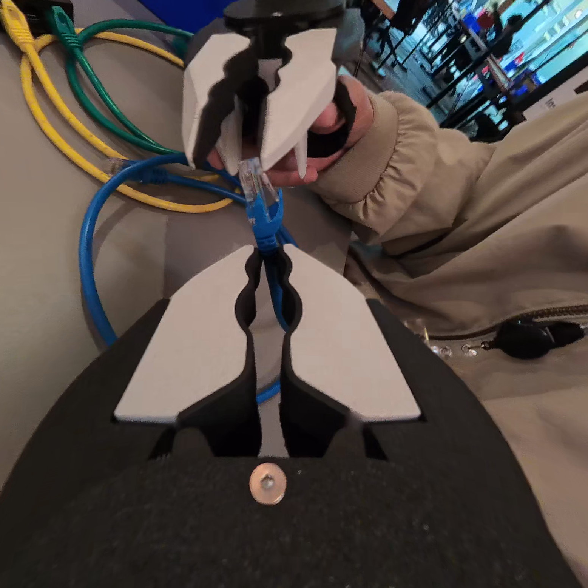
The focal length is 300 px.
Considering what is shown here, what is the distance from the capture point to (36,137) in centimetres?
17.7

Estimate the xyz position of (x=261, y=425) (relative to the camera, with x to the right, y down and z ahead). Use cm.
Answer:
(-2.2, 8.2, 20.0)

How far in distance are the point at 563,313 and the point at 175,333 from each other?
0.30 m

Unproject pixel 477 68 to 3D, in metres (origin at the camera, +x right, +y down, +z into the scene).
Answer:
(1.880, -2.347, 3.125)

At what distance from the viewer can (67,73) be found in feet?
0.67

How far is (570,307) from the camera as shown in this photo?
0.25 m

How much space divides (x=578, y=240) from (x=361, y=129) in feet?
0.61

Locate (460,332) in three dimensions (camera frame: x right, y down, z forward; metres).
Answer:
(0.166, 0.037, 0.325)

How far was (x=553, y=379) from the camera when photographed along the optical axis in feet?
0.78

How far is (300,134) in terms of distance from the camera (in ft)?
0.40

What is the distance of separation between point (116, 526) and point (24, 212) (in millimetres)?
189

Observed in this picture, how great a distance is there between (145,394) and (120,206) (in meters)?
0.18

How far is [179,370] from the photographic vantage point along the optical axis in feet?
0.23

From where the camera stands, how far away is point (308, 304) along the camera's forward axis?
0.307 feet

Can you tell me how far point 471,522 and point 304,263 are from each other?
8.0cm

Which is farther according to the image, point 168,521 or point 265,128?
point 265,128

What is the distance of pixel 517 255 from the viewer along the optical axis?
0.923 ft

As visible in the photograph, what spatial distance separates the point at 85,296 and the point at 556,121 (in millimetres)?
424

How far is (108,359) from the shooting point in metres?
0.07
